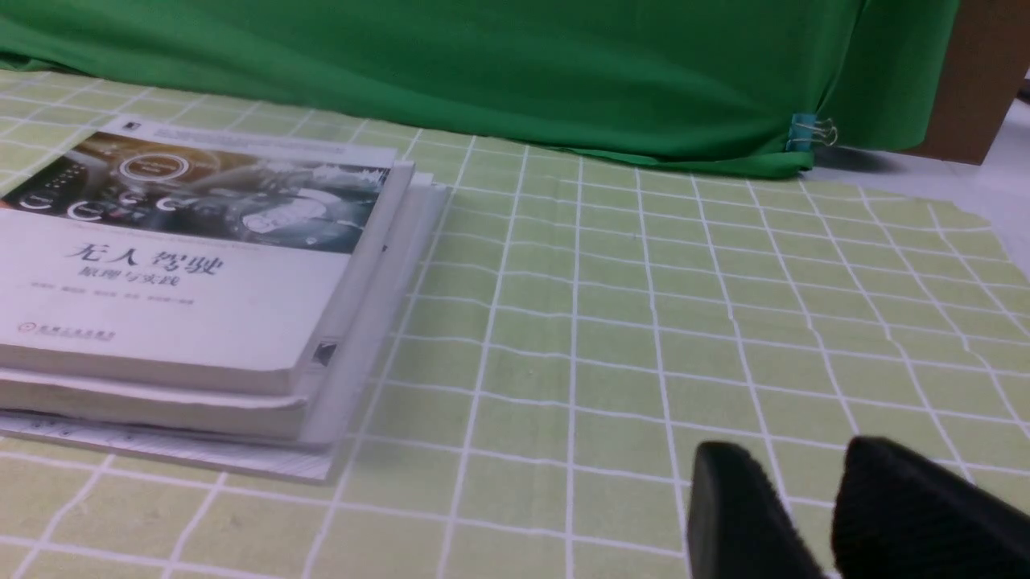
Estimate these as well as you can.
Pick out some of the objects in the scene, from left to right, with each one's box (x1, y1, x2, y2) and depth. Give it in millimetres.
- white book: [0, 117, 414, 396], 375 mm
- green cloth: [0, 0, 958, 178], 565 mm
- white book: [0, 174, 444, 446], 332 mm
- binder clip: [786, 113, 838, 152], 576 mm
- brown box: [904, 0, 1030, 165], 604 mm

